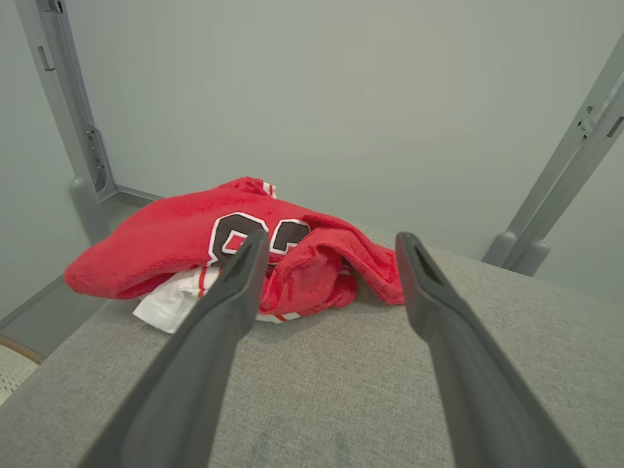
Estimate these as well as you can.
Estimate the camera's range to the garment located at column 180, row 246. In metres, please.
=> The camera sees the garment located at column 180, row 246 at a depth of 0.238 m.
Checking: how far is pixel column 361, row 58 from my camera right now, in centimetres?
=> The camera sees pixel column 361, row 58 at a depth of 52.5 cm.
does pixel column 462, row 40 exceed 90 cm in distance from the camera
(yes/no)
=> No
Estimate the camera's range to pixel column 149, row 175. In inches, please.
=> The camera sees pixel column 149, row 175 at a depth of 32.8 in.
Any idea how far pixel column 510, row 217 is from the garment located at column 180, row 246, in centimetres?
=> The segment joining pixel column 510, row 217 and the garment located at column 180, row 246 has a length of 61.6 cm.
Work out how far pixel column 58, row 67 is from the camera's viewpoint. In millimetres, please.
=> Pixel column 58, row 67 sits 666 mm from the camera.
